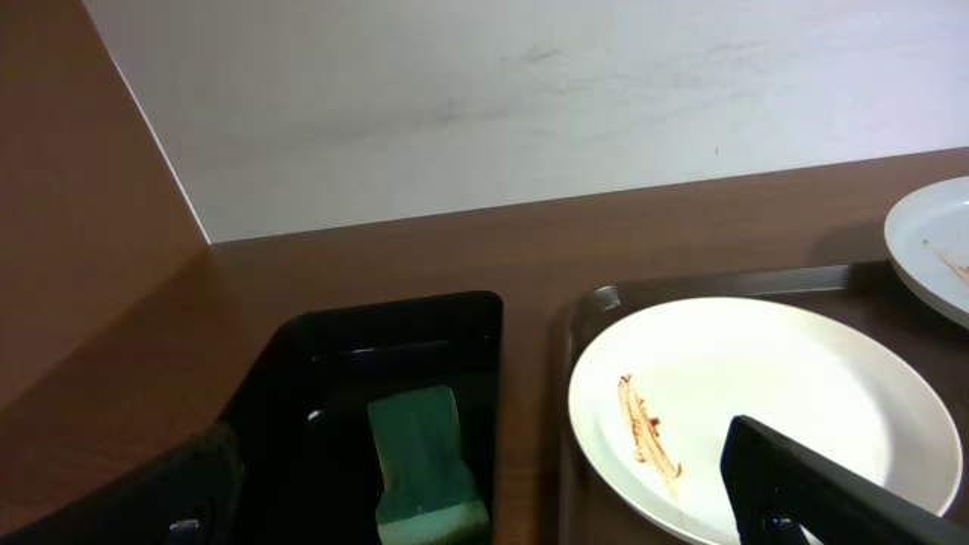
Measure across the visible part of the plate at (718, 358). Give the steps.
Real size ≈ 18.4 cm
Edge pixels: (577, 440), (931, 390)
Apparent size = √((931 - 577)² + (440 - 390)²) = 358 px
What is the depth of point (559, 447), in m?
0.297
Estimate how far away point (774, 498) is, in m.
0.078
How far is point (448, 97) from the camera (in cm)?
57.3
